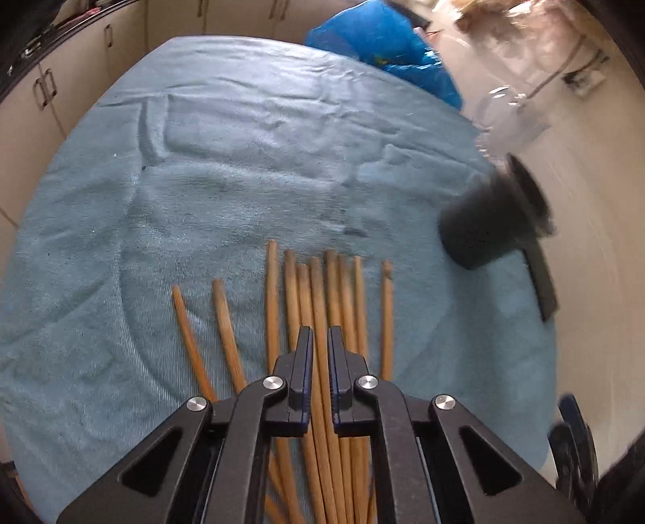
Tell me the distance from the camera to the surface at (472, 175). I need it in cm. 29.3
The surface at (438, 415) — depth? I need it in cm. 6.0
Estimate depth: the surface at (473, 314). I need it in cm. 20.8
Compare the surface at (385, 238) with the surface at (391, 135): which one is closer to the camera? surface at (385, 238)
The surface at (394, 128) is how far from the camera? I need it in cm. 26.5
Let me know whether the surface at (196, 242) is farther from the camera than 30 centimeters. nope
